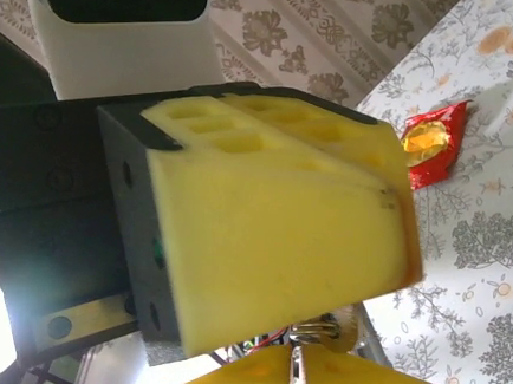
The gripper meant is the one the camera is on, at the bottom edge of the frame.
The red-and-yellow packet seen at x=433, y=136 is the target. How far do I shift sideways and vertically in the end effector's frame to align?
right by 14.2 centimetres and down by 7.3 centimetres
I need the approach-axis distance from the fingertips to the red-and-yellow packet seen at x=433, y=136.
36.3 centimetres
